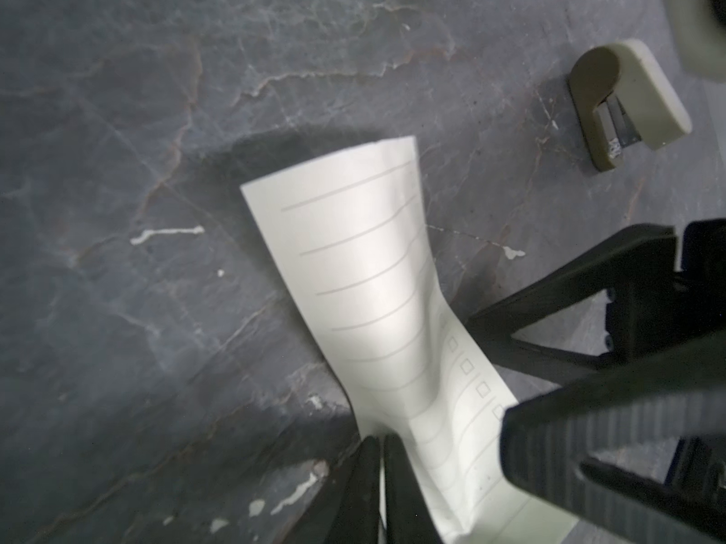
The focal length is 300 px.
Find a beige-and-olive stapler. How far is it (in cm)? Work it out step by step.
Pixel: (626, 103)
Endpoints: (598, 46), (642, 141)
Size in the image = √((642 - 598)² + (141 - 46)²) = 105 px
Physical size ≈ 5.6 cm
Depth = focal length × physical size / size in the image = 300 × 5.6 / 105 = 16.0 cm
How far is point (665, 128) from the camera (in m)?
0.17
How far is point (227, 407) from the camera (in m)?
0.08
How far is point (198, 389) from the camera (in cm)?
7.6
